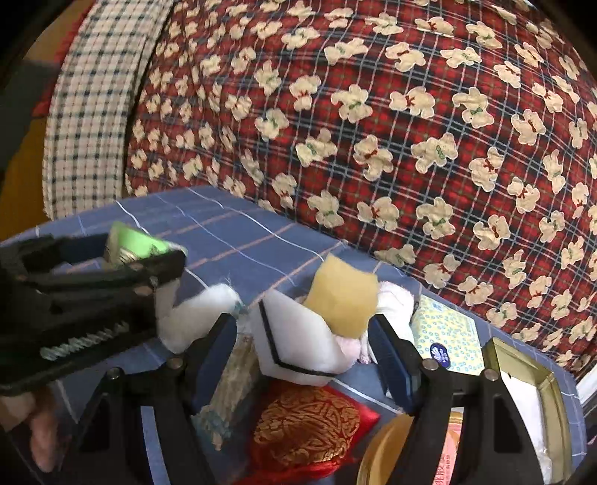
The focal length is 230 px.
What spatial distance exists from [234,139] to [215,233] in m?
0.26

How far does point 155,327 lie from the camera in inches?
2.73

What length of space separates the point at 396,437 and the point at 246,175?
1.734 feet

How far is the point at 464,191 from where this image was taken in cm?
28.9

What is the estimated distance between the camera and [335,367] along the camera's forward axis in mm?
133

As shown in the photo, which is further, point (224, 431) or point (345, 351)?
point (345, 351)

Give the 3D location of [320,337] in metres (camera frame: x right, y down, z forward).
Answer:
(0.012, 0.050, 0.136)

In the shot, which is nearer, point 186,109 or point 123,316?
point 123,316

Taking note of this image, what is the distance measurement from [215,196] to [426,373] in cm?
51.4

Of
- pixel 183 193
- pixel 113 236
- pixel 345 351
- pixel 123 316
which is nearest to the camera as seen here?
pixel 123 316

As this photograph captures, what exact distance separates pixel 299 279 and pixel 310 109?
0.29 metres

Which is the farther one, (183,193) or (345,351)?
(183,193)

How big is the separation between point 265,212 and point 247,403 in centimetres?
39.0

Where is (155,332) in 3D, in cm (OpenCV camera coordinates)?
(-5.4, 2.8, 7.0)

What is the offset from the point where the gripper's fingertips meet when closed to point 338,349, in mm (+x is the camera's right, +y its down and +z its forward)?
(24, 25, 14)

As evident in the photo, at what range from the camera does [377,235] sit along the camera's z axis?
39.3cm

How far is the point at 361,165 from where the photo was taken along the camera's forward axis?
0.35m

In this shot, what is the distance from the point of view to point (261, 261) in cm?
30.8

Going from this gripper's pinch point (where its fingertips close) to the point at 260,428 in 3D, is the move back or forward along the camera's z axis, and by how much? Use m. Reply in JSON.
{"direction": "back", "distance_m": 0.024}

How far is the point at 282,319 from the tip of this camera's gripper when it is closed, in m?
0.01

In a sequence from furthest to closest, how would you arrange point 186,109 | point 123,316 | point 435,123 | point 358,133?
point 186,109 → point 358,133 → point 435,123 → point 123,316

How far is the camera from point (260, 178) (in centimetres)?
46.8

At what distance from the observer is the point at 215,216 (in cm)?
38.5

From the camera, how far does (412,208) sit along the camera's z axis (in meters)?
0.34

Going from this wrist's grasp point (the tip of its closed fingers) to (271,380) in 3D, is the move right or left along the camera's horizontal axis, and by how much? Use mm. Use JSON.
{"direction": "left", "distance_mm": 22}

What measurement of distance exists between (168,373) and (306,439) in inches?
3.51

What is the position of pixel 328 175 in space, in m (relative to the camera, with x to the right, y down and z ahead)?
(0.049, -0.144, 0.386)
